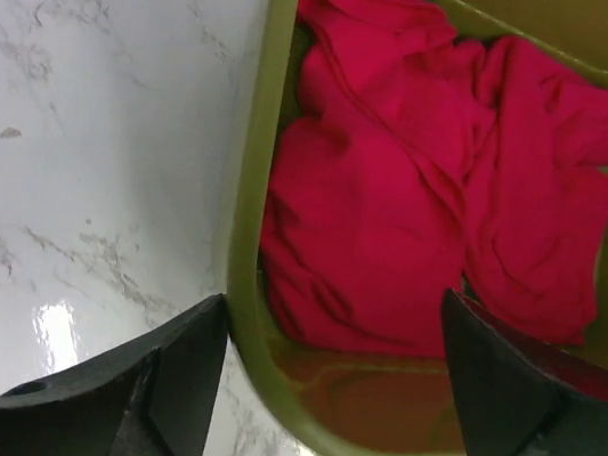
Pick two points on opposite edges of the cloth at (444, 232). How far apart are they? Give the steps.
Physical span ≈ 22.7 cm
Opposite edges: (424, 355), (476, 41)
Span in pixels = √((476 - 424)² + (355 - 41)²) = 318 px
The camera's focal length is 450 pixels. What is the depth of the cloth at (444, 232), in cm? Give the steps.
Distance = focal length · physical span / span in pixels = 450 · 22.7 / 318 = 32.1 cm
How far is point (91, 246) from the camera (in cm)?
26.6
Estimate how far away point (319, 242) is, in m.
0.268
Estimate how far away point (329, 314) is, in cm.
28.2
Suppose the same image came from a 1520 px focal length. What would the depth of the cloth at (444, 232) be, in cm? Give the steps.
Distance = focal length · physical span / span in pixels = 1520 · 22.7 / 318 = 108.5 cm
